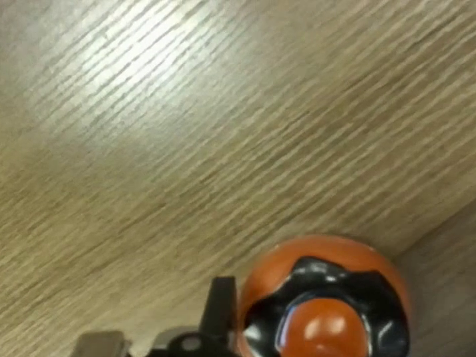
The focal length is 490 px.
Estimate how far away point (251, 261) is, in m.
0.190
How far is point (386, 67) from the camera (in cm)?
16.6
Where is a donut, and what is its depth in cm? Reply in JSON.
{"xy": [324, 334], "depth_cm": 14.5}
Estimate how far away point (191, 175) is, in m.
0.187
